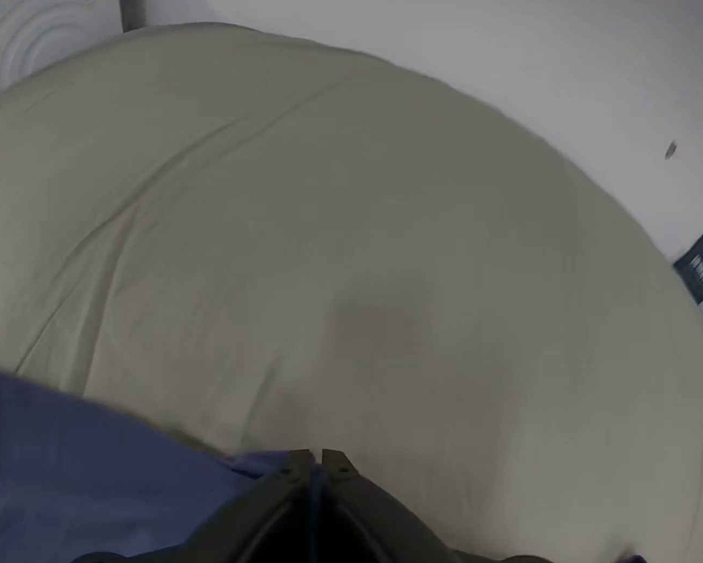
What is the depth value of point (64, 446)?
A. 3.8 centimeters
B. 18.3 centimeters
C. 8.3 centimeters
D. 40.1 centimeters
C
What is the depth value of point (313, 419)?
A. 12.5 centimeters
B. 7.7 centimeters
A
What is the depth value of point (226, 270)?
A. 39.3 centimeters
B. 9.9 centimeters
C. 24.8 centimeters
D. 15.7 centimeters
D
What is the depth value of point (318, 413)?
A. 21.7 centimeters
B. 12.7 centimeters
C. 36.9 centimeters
B
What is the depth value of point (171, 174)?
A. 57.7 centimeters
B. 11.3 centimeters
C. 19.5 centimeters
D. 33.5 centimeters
C
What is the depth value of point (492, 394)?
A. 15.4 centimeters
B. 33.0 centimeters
A
